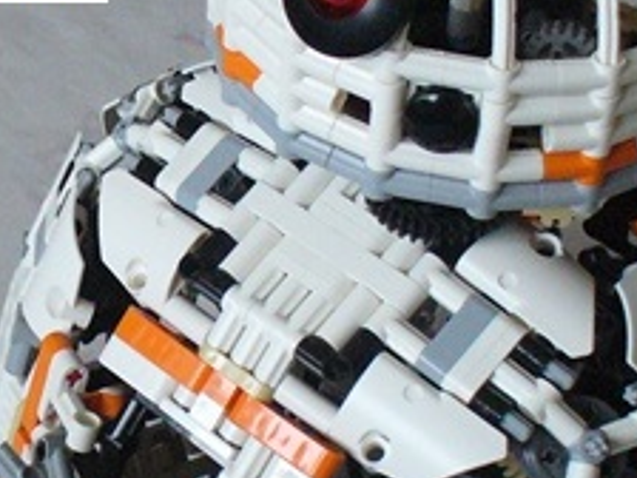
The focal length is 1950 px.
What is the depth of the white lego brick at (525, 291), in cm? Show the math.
Edges: (467, 250), (595, 347)
Real size ≈ 3.8 cm
Size in pixels = √((595 - 467)² + (347 - 250)²) = 161 px
Depth = focal length · real size / size in pixels = 1950 · 3.8 / 161 = 46.0 cm
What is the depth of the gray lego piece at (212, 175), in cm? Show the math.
Edges: (240, 139), (179, 205)
Real size ≈ 2.3 cm
Size in pixels = √((240 - 179)² + (205 - 139)²) = 90 px
Depth = focal length · real size / size in pixels = 1950 · 2.3 / 90 = 49.8 cm
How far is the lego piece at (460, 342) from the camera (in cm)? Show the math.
Edges: (488, 300), (424, 373)
Real size ≈ 2.3 cm
Size in pixels = √((488 - 424)² + (373 - 300)²) = 97 px
Depth = focal length · real size / size in pixels = 1950 · 2.3 / 97 = 46.2 cm
